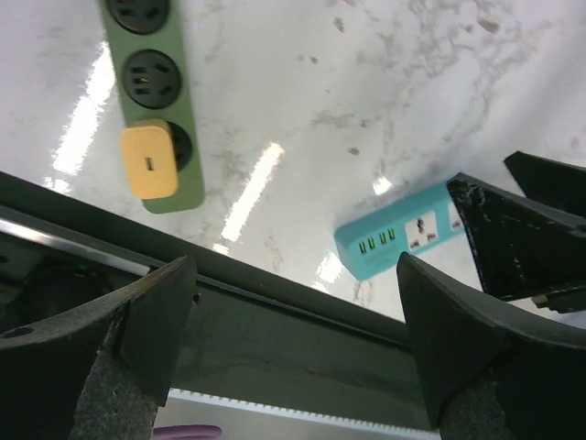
### First claim: the teal power strip near (422, 220) is not nearer the camera than the green power strip near (166, 40). Second claim: the green power strip near (166, 40) is not nearer the camera than the teal power strip near (422, 220). Which is mistaken, the first claim or the second claim?
the second claim

### Would the lens need a shorter focus distance for the teal power strip near (422, 220) than for the yellow plug?
no

### To set a block down between the teal power strip near (422, 220) and the green power strip near (166, 40) in the image, which side of the green power strip near (166, 40) should it go on, left or right?
right

### Quick one, camera's view: which side of the yellow plug is closer to the gripper, right or left?
right

### If the robot visits the yellow plug first and then the teal power strip near (422, 220), which way does it travel between them, left or right?
right

### From the camera's perspective, if the gripper moves sideways to knock the green power strip near (166, 40) aside, is the gripper side closest to the green power strip near (166, 40) its left or right?
left

